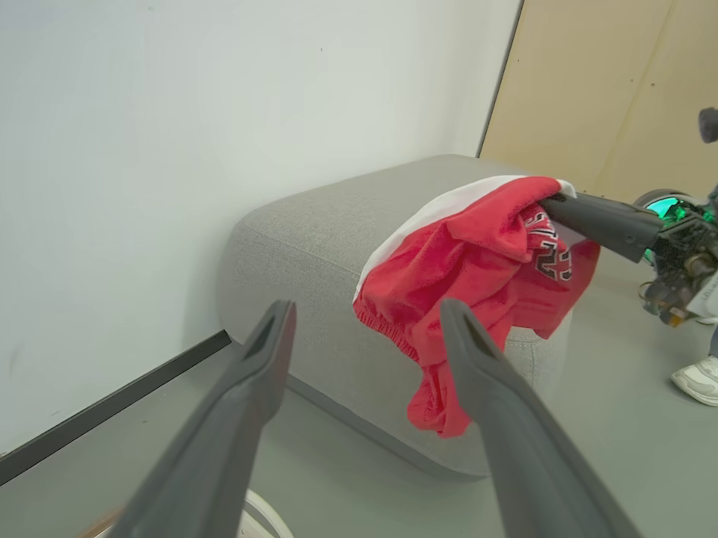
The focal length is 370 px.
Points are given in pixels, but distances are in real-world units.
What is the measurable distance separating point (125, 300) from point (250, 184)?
278 mm

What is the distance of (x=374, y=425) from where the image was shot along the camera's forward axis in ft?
1.920

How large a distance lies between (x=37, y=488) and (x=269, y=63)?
0.725m

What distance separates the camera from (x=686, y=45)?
130.0 centimetres

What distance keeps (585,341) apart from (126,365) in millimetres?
1108

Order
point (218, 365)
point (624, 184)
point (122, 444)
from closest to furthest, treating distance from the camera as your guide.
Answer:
point (122, 444)
point (218, 365)
point (624, 184)

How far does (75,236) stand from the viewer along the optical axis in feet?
1.553

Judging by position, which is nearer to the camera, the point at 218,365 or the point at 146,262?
the point at 146,262

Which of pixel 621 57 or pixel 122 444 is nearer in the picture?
pixel 122 444

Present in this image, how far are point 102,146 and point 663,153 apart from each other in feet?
6.379

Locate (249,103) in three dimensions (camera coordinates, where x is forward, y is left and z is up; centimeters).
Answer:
(60.3, 18.0, 27.2)

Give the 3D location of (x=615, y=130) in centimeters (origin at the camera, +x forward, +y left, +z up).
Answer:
(153.8, -112.5, 61.0)

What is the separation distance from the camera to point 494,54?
1484 millimetres

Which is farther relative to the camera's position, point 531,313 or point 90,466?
point 90,466

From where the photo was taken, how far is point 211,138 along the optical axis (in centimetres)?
57.4

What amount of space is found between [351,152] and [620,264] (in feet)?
4.367

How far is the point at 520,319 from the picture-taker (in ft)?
0.755

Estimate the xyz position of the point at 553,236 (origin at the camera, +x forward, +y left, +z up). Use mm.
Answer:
(196, -106, 18)

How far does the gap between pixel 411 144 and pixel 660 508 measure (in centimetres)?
105.6

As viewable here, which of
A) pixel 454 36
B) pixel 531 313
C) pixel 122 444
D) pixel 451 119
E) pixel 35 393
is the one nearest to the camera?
pixel 531 313

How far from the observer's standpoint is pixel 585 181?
1674mm

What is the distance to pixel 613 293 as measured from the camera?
4.226ft

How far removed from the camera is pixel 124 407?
0.648 m
